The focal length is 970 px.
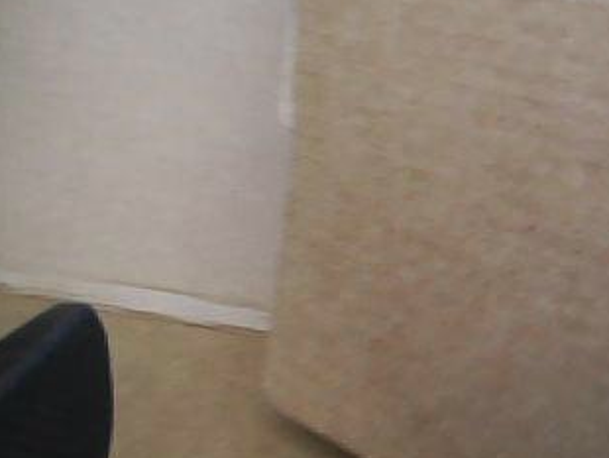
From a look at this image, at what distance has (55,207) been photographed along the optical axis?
27.3 cm

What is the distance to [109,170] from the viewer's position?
26.9 centimetres

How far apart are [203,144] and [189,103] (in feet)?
0.038

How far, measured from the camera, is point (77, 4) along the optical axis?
266mm

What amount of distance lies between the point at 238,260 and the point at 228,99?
0.140 ft

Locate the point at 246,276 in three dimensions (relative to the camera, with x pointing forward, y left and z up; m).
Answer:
(0.264, 0.015, -0.012)

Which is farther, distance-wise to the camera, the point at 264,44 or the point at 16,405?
the point at 264,44

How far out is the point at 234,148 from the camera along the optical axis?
0.261 meters

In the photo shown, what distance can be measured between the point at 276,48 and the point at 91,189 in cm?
6.3

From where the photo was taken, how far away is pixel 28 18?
0.269 meters

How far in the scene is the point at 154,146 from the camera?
26.5 cm

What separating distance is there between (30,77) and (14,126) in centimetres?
1.4

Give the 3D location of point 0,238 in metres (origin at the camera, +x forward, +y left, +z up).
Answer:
(0.278, 0.081, -0.002)

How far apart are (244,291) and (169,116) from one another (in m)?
0.050

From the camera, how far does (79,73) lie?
268 mm

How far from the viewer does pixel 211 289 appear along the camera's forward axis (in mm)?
266

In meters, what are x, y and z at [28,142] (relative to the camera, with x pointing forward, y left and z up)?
(0.273, 0.073, 0.024)

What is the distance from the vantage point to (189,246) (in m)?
0.266

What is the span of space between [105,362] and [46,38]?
0.163 metres
